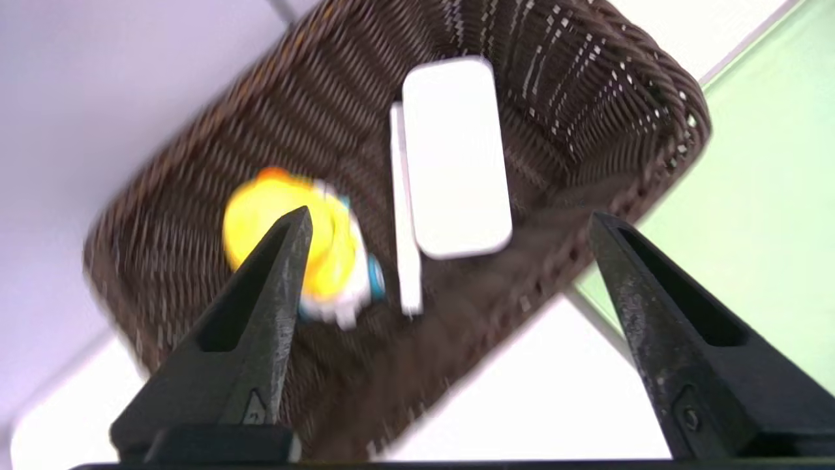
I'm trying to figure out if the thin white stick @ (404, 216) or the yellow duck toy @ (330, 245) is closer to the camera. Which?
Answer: The yellow duck toy
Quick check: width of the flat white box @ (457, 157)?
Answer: 0.061m
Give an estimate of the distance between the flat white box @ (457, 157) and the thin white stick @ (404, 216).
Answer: 0.054m
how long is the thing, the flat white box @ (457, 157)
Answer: 0.132m
